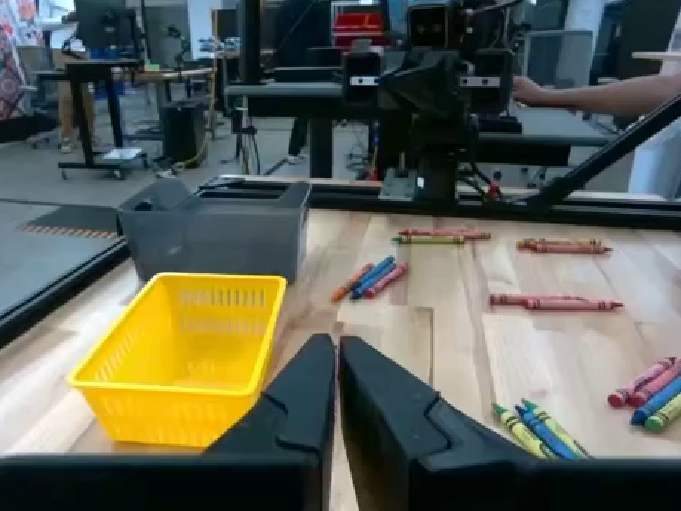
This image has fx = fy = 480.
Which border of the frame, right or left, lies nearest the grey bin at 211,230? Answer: Left
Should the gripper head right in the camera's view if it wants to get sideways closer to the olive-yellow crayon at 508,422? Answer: Yes
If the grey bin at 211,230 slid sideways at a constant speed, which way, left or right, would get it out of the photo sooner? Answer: Left
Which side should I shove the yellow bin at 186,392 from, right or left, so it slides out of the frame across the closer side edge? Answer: Right
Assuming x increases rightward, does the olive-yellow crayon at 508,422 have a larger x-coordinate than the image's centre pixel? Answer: Yes
